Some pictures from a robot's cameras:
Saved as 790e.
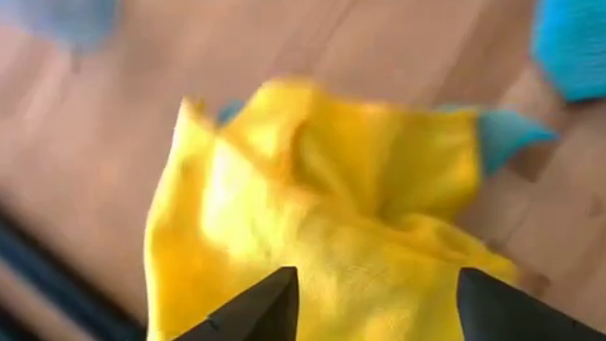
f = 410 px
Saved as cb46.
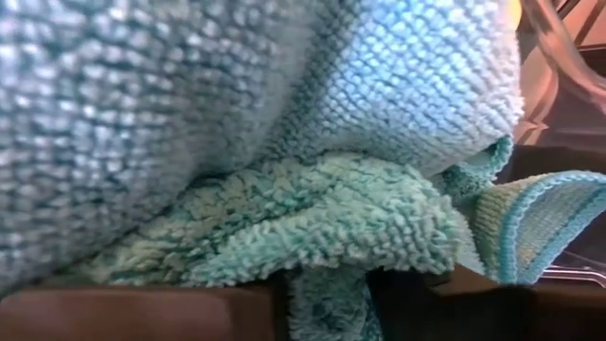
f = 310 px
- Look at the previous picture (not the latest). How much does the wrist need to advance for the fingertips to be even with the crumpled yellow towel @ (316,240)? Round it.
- 6 cm
